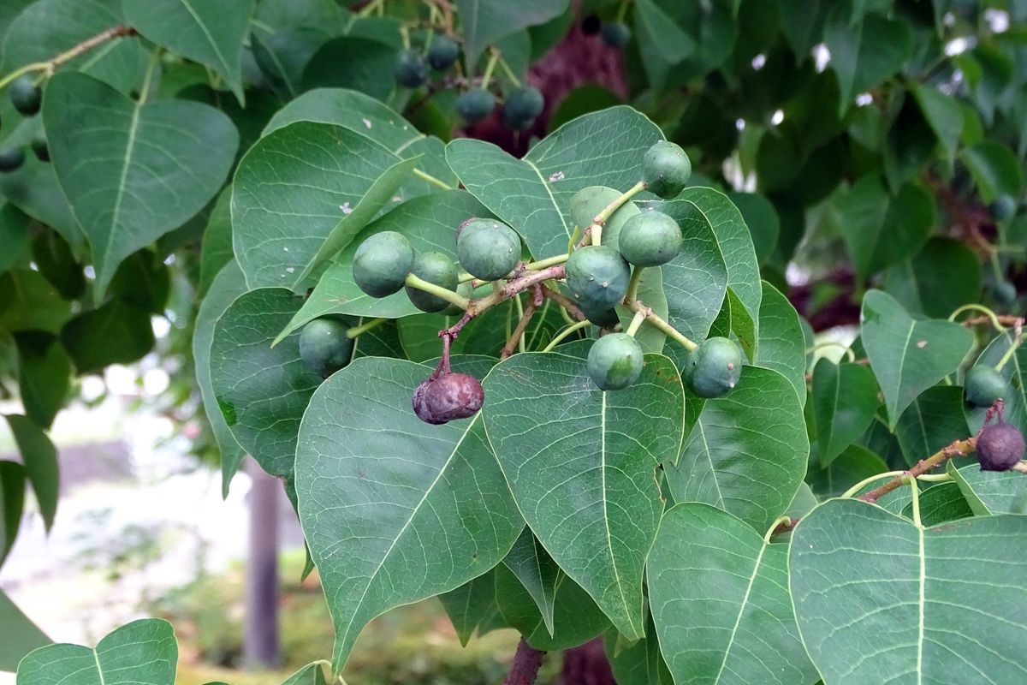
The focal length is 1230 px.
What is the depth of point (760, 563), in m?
0.249
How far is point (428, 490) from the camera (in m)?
0.254
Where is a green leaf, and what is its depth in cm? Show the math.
Pixel: (394, 496)
Endpoints: (369, 357), (415, 601)
Size in pixels = sqrt((415 - 369)**2 + (601 - 357)**2) = 248 px
Actual size ~ 5.0 cm
Depth = focal length * actual size / size in pixels = 1230 * 5.0 / 248 = 24.8 cm
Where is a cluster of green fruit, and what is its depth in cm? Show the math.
Pixel: (578, 273)
Endpoints: (304, 332), (733, 341)
Size in pixels = sqrt((733 - 304)**2 + (341 - 332)**2) = 429 px
Actual size ~ 8.2 cm
Depth = focal length * actual size / size in pixels = 1230 * 8.2 / 429 = 23.5 cm
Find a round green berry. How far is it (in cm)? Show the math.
Pixel: (597, 276)
Endpoints: (576, 250), (617, 302)
Size in pixels = sqrt((617 - 576)**2 + (302 - 250)**2) = 66 px
Actual size ~ 1.3 cm
Depth = focal length * actual size / size in pixels = 1230 * 1.3 / 66 = 24.2 cm
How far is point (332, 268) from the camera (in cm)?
26.9
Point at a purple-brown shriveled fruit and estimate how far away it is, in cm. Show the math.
Pixel: (448, 397)
Endpoints: (414, 405), (483, 390)
Size in pixels = sqrt((483 - 414)**2 + (405 - 390)**2) = 71 px
Actual size ~ 1.3 cm
Depth = focal length * actual size / size in pixels = 1230 * 1.3 / 71 = 22.5 cm
